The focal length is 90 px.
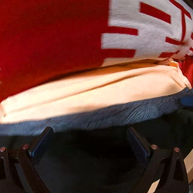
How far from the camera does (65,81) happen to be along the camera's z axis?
0.14m

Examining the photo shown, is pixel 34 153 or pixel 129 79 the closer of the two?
pixel 34 153

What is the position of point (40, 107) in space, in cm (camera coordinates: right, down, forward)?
(-10.6, 2.1, 15.1)

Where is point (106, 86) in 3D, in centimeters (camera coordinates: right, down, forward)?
(1.8, -1.7, 15.4)

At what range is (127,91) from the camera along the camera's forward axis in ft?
0.51

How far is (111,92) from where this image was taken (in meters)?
0.15

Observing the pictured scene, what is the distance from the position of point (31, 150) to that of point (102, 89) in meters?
0.13

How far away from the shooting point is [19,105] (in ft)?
0.50

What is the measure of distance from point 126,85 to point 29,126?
0.682 ft

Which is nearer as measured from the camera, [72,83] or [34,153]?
[34,153]

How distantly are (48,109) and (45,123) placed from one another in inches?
1.06

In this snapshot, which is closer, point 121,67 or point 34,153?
point 34,153

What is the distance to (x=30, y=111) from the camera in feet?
0.49

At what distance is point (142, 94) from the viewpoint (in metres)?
0.16

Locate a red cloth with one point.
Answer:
(37, 44)

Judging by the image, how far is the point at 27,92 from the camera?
0.488 ft

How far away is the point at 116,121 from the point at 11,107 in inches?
9.55

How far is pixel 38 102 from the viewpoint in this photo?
0.497ft
